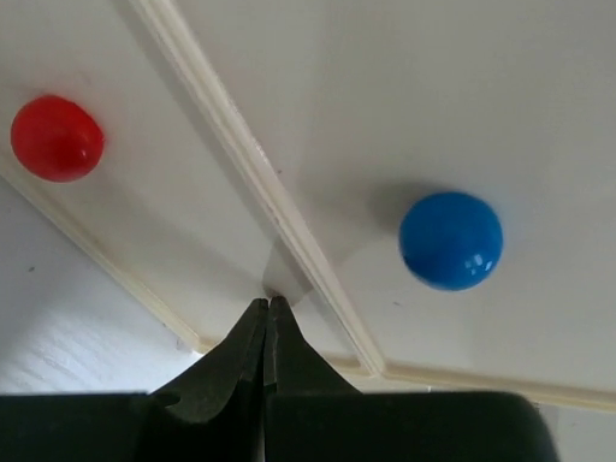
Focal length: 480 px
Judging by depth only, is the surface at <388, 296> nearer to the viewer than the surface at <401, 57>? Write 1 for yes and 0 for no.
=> 0
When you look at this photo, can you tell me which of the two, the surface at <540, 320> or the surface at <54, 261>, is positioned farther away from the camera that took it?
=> surface at <54, 261>
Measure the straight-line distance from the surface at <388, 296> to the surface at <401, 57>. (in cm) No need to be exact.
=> 7
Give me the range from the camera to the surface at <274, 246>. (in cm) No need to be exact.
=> 12
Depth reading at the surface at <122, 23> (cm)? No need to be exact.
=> 8
